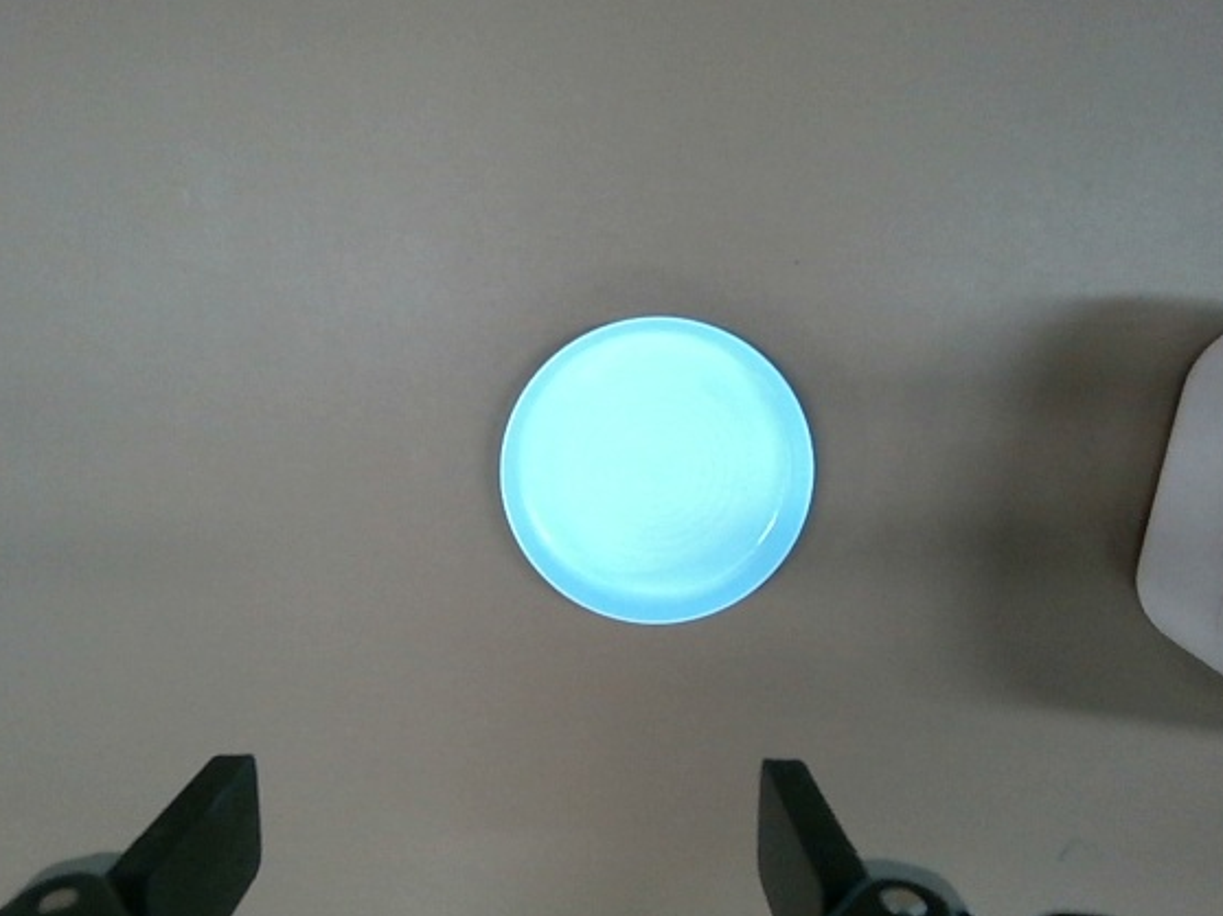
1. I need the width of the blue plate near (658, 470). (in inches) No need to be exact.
about 7 in
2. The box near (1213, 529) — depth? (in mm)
about 430 mm
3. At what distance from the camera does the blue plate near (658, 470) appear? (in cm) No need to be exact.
about 52 cm
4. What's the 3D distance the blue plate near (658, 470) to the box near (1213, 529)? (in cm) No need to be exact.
about 29 cm
